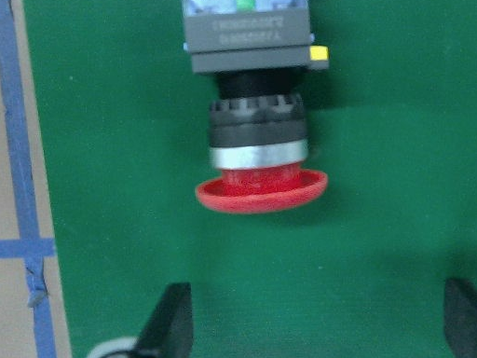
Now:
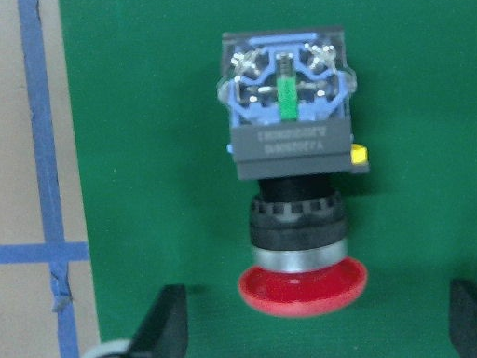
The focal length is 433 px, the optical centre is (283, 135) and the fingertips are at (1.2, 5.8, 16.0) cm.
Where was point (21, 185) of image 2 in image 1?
out of view
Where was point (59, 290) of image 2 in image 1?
[34, 285]
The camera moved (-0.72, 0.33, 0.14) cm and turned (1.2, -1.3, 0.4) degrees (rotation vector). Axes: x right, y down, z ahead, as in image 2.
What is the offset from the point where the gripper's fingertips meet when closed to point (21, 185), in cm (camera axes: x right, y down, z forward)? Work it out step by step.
Same point in image 1: out of view, so can't triangulate
Depth by eye ≈ 21.3 cm
Right of the camera = (x - centre x) * depth / focal length = (21 - 283) * 21.3 / 433 = -12.9 cm
Down from the camera = (y - centre y) * depth / focal length = (185 - 135) * 21.3 / 433 = 2.5 cm
From the fingertips = (right, down, depth) - fingertips = (-12.9, 2.5, 21.3) - (1.2, 5.8, 16.0) = (-14.1, -3.3, 5.3) cm
Between the fingers? no
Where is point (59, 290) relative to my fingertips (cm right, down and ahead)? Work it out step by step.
Same point in image 1: (34, 285)
Lens distortion: small
Corrected for the turn = (34, 285) rotated by (-1.2, 1.3, -0.4) degrees = (46, 295)
Parallax in x = 46 - 59 = -13 px
Pixels from centre = 46 - 283 = -237 px
Depth = (focal length * move right - pixels from centre * move ahead) / parallax = (433 * (-0.72) - (-237) * 0.14) / (-13) = (-311.76 - (-33.18)) / (-13) = -278.58 / (-13) = 21.4 cm
Right of the camera = (x - centre x) * depth / focal length = (59 - 283) * 21.4 / 433 = -11.1 cm
Down from the camera = (y - centre y) * depth / focal length = (290 - 135) * 21.4 / 433 = 7.7 cm
From the fingertips = (right, down, depth) - fingertips = (-11.1, 7.7, 21.4) - (1.2, 5.8, 16.0) = (-12.3, 1.9, 5.4) cm
Between the fingers? no
